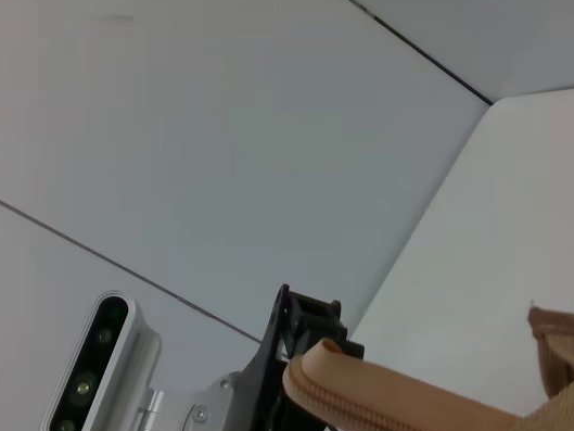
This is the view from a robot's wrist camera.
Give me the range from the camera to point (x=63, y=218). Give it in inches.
Approx. 28.0 in.
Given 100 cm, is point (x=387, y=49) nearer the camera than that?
Yes.
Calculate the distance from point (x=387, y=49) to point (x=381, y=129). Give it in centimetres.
Approx. 9.4 cm.
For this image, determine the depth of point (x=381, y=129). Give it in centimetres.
Approx. 79.6 cm.
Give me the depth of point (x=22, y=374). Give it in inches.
Approx. 28.3 in.
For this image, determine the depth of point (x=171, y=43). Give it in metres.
Approx. 0.718 m.
